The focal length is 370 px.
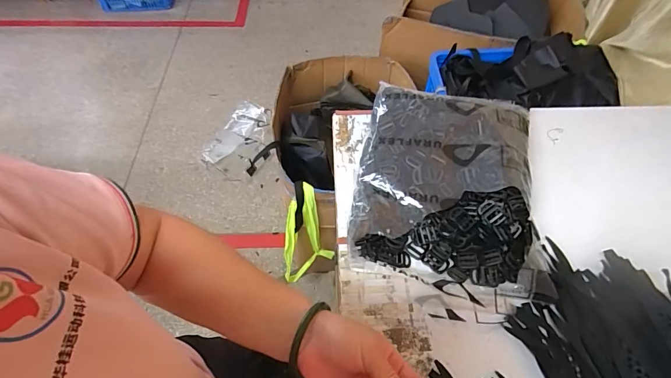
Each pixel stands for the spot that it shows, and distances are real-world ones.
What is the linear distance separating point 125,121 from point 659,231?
179.1 cm

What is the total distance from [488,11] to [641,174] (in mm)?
938

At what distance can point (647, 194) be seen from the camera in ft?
1.959

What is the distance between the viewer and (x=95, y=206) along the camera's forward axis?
0.302 meters

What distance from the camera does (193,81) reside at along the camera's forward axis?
1789mm

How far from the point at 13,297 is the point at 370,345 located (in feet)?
0.831

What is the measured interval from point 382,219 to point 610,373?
0.309m

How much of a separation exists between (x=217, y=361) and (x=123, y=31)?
1.979 meters

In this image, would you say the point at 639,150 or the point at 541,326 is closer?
the point at 541,326

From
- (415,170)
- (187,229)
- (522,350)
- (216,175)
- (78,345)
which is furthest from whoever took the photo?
(216,175)

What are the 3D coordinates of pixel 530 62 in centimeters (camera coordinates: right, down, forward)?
(51.2, -33.1, 97.8)

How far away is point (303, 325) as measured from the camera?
0.351 meters

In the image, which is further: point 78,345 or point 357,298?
point 357,298

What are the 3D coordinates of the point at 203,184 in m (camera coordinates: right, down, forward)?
(-0.523, -0.017, 1.478)

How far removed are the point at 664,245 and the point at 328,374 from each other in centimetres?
53.1

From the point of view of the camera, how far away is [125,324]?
260mm

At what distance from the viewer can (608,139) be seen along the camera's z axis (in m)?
0.654

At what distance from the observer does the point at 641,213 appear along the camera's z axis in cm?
57.4

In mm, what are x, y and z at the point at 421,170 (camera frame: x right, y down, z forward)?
(131, -28, 566)

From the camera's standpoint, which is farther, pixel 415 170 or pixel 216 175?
pixel 216 175

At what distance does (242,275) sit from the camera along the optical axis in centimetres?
36.8

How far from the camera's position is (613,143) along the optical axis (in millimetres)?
647

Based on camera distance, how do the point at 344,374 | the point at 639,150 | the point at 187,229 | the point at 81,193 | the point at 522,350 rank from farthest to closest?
the point at 639,150 > the point at 522,350 > the point at 187,229 > the point at 344,374 > the point at 81,193
